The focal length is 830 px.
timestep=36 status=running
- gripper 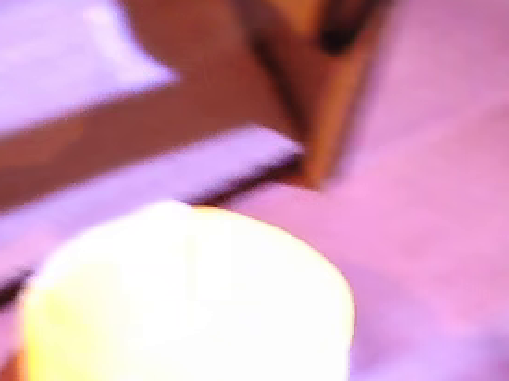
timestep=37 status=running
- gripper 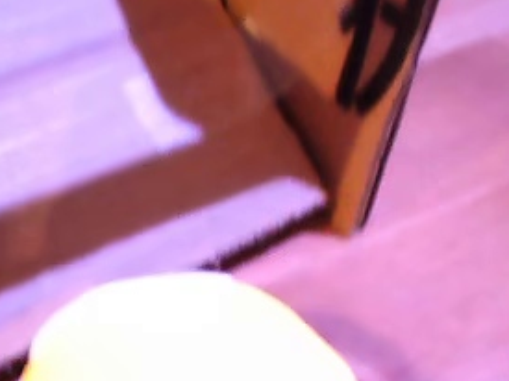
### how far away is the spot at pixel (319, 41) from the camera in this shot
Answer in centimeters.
18.1

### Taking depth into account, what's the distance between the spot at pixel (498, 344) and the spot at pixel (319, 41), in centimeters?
7.5

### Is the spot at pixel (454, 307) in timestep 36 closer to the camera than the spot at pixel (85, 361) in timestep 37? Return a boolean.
false

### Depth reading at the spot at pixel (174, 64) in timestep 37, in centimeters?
18.8

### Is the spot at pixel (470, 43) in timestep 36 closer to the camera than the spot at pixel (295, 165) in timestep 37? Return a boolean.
false

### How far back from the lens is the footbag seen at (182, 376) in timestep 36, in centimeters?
10.4

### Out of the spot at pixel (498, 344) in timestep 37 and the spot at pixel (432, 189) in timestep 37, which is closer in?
spot at pixel (498, 344) in timestep 37

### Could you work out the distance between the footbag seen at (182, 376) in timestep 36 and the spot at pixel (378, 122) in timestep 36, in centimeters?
12.0

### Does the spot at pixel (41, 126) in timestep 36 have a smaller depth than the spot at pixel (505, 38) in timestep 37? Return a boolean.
true

